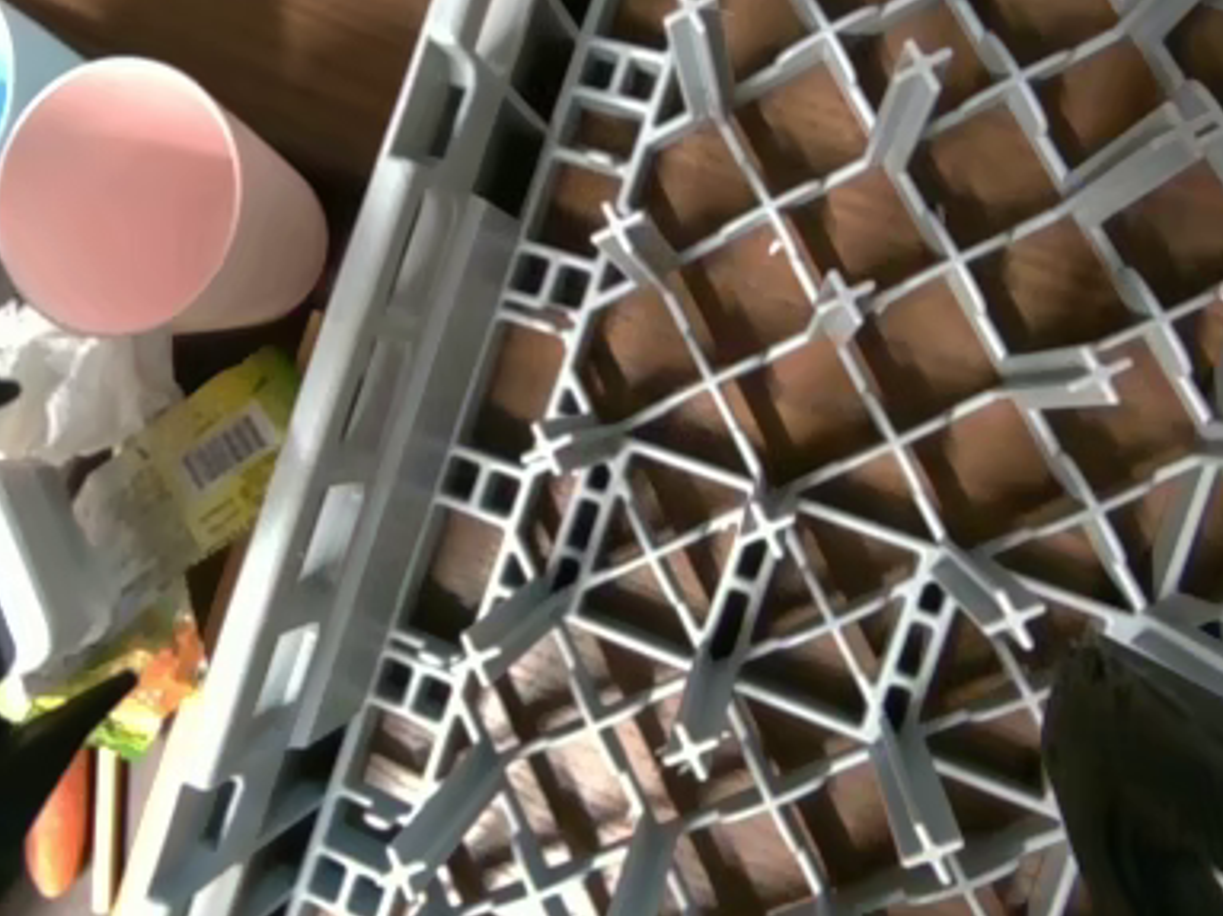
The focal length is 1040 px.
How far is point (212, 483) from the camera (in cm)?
31.1
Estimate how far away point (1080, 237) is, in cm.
29.1
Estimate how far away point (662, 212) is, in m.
0.324
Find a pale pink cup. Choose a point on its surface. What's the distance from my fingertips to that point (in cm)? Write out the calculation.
Where the fingertips would meet: pixel (517, 729), depth ≈ 9.5 cm
Pale pink cup: pixel (158, 221), depth ≈ 31.8 cm
Forward = object depth − fingertip depth = 31.8 − 9.5 = 22.3 cm
Right of the fingertips ≈ -11.1 cm
Down from the fingertips ≈ -7.4 cm
Distance = √(forward² + right² + down²) = √(22.3² + (-11.1)² + (-7.4)²) = 26.0 cm
